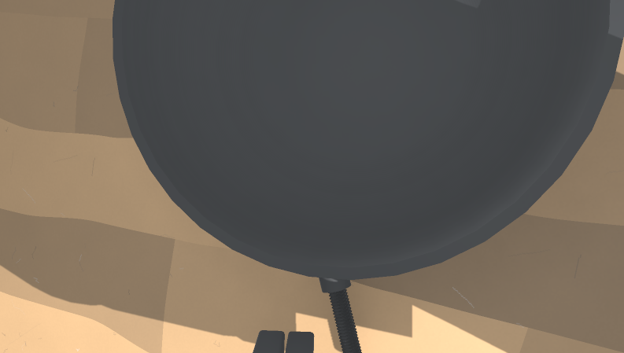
Compared with the bowl near (x=362, y=112), the point at (x=42, y=215) is farther from the lens by 4.0 centimeters.
From the lens, the bolt near (x=343, y=318) is about 14.1 centimeters away.
Of the point at (x=283, y=21) and the point at (x=98, y=203), the more distant from the viewpoint is the point at (x=98, y=203).
As the crow flies, the point at (x=283, y=21) to the bowl near (x=362, y=112) is 3.8 centimeters.
The point at (x=428, y=243) sits 11.1 centimeters from the camera.
The point at (x=298, y=159) lies at roughly 14.3 centimeters from the camera.
